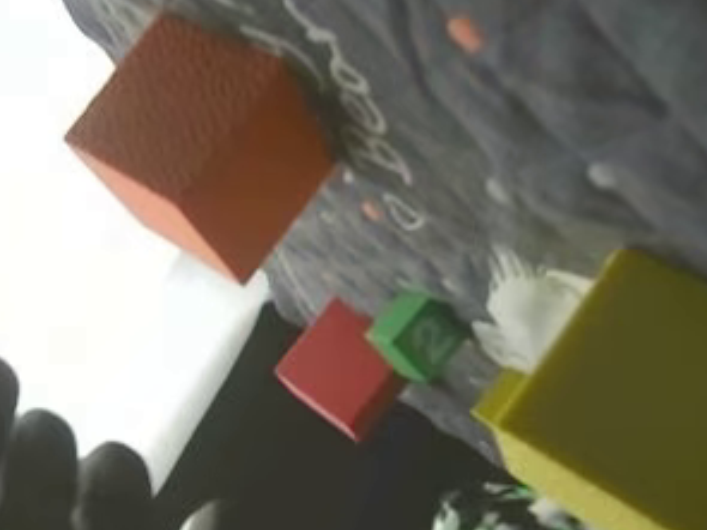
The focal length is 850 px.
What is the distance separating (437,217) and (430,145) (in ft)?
0.108

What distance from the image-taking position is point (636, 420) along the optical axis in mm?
167

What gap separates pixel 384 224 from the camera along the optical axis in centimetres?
26.6

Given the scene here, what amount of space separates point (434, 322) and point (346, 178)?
2.60 inches

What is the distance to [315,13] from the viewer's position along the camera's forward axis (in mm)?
191

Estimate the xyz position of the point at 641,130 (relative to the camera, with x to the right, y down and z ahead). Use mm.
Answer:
(48, -22, 151)

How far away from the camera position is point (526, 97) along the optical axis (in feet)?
0.537

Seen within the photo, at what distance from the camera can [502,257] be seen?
0.228m

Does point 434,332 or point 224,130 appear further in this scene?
point 434,332

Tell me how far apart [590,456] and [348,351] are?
0.758 feet

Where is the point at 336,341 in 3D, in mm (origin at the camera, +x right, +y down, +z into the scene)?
(-8, 36, 394)

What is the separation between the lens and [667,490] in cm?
16.1

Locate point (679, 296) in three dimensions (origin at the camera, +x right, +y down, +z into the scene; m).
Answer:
(0.065, 0.006, 0.175)

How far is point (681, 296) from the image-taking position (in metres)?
0.175

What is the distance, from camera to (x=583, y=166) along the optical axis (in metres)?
0.170

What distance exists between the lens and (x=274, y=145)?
0.752ft

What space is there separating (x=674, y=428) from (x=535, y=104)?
67 mm

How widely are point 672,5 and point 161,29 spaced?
0.146 metres

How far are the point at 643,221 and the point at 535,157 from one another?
2.4 cm
